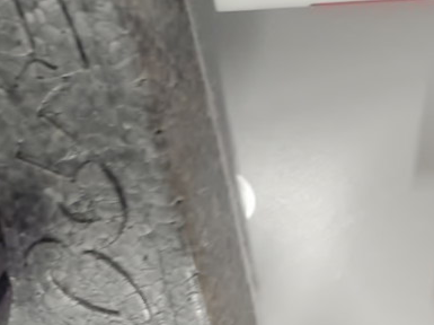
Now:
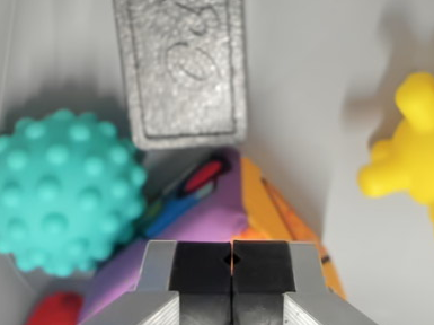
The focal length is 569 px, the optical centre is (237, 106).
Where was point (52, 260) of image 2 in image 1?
out of view
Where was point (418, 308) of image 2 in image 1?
out of view
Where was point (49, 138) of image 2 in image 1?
out of view
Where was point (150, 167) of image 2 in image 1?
out of view
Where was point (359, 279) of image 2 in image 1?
out of view
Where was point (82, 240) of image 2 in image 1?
out of view
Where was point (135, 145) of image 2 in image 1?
out of view
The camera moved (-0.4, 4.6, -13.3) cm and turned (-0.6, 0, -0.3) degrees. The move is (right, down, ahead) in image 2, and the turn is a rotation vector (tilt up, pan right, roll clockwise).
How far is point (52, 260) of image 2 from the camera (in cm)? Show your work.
In image 1: out of view, so can't triangulate
Depth ≈ 22.5 cm
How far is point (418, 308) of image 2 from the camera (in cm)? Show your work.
In image 1: out of view, so can't triangulate
Depth ≈ 30.0 cm
